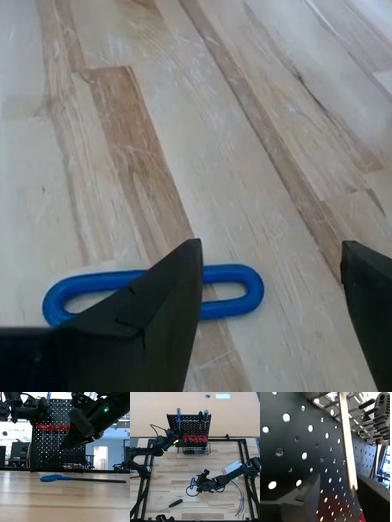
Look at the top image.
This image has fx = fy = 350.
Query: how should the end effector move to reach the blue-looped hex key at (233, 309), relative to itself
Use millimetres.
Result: The displacement from the fingertips to the blue-looped hex key at (233, 309) in the end-effector frame is 14 mm left, 57 mm down and 47 mm forward.
